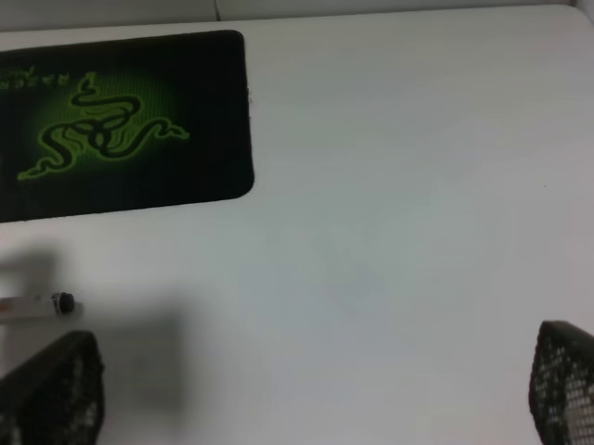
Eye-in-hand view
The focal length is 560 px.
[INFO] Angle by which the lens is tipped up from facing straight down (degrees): 38
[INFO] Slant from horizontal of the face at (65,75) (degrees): 1
